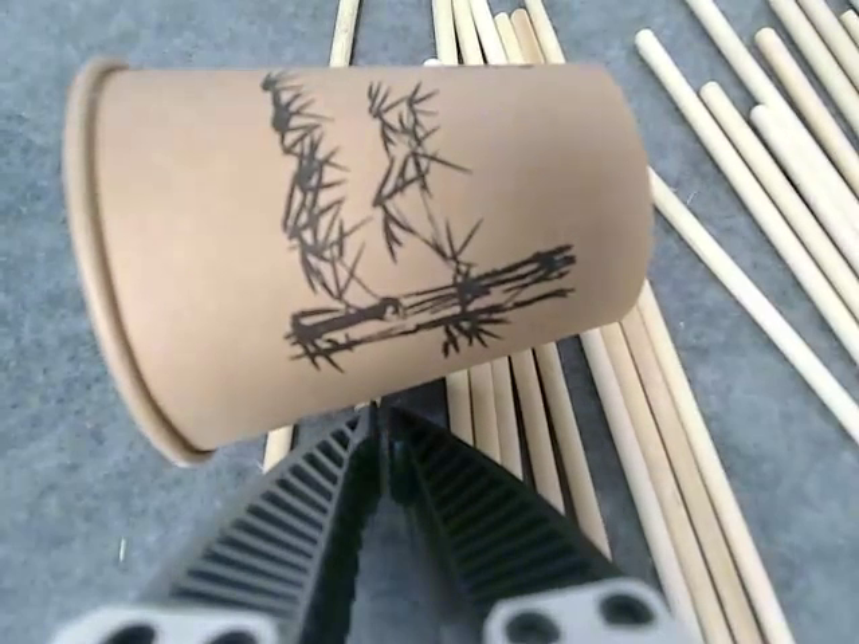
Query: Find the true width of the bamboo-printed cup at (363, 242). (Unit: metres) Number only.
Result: 0.048
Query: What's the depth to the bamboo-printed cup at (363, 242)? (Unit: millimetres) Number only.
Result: 76
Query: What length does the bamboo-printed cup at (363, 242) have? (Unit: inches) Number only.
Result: 3.2
